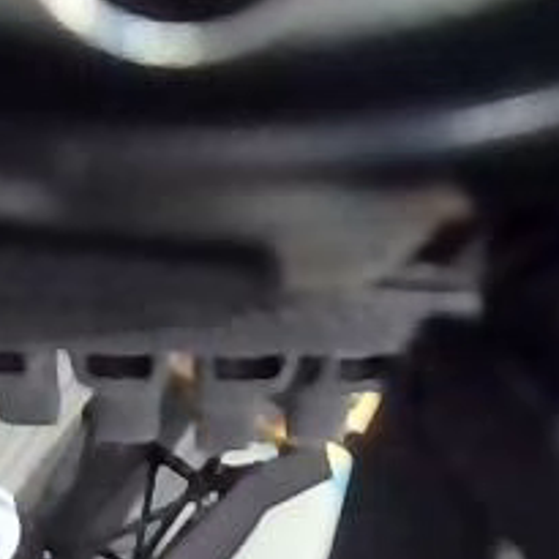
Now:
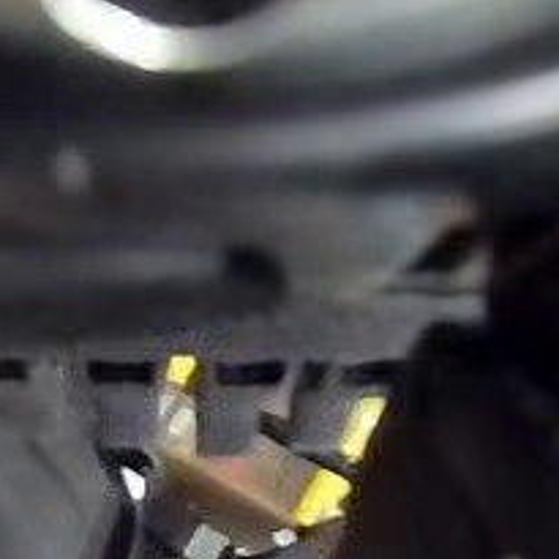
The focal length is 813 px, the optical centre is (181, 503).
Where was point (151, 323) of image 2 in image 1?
on the gripper
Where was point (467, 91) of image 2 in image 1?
moved
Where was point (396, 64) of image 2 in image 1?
moved
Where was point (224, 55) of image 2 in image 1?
moved
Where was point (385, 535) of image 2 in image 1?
on the gripper
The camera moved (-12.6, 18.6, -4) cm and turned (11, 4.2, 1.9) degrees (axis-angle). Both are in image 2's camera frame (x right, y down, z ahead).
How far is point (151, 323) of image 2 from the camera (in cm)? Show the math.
In image 1: it moves with the camera, so can't triangulate
Depth by eye ~ 6.7 cm
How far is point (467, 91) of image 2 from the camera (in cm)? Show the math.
In image 1: it moved, so can't triangulate
Depth by eye ~ 4.4 cm
